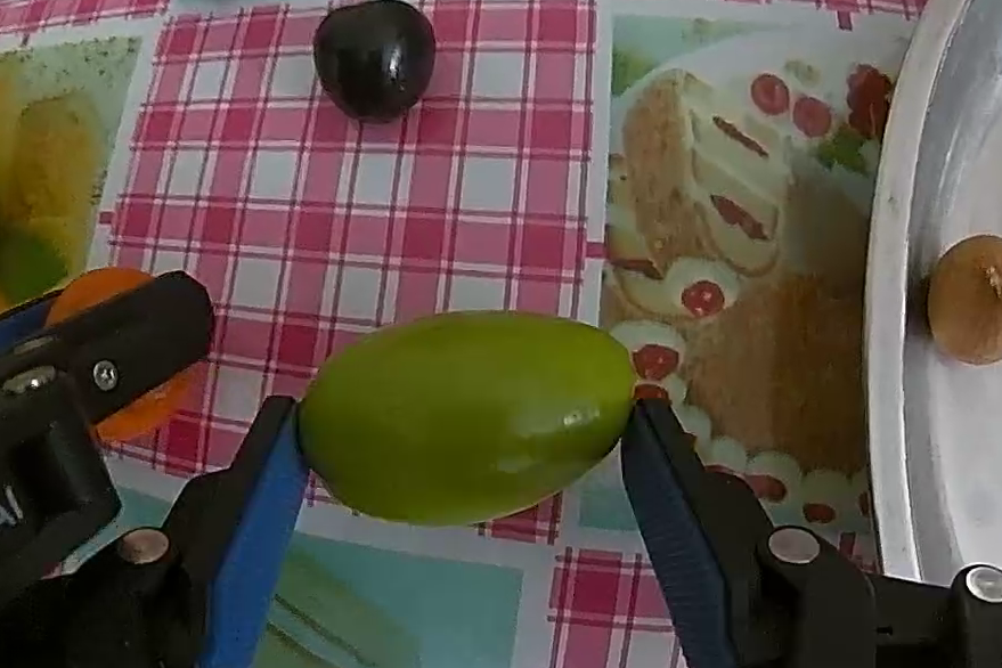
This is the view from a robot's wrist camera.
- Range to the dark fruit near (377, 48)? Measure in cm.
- About 14.6cm.
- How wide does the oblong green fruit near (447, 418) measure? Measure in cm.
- About 3.5cm.
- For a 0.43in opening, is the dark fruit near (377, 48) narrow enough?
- No.
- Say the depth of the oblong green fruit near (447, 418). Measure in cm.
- About 10.5cm.
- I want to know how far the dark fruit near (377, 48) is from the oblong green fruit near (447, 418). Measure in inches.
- About 3.2in.
